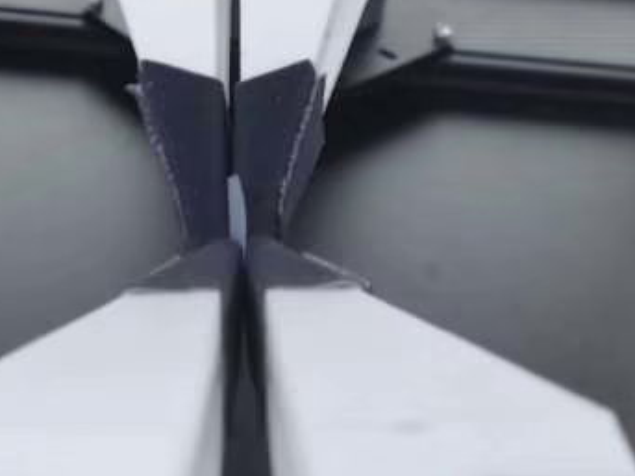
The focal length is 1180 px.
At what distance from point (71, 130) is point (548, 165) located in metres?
0.233

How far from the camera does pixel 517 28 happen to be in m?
0.692

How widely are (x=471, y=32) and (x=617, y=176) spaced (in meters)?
0.145

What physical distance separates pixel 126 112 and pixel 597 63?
0.252 m

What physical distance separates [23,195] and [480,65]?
0.823 feet

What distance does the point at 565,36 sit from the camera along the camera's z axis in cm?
68.9

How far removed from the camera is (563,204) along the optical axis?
560 millimetres

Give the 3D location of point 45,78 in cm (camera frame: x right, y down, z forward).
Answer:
(-13.9, -8.2, 59.8)

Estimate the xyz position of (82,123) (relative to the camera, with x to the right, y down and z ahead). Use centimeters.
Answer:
(-11.5, -5.6, 57.2)

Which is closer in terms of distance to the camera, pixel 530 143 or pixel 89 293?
pixel 89 293

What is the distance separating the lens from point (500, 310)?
1.631 ft

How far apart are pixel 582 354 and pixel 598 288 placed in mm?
44

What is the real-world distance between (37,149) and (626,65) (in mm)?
313

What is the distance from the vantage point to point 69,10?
2.158 ft

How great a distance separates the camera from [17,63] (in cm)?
60.7

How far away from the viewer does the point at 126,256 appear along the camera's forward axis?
498 millimetres

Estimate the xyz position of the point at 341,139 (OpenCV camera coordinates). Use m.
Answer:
(0.012, -0.048, 0.583)

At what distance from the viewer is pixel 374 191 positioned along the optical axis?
0.553 meters

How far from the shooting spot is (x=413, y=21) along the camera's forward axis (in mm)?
639
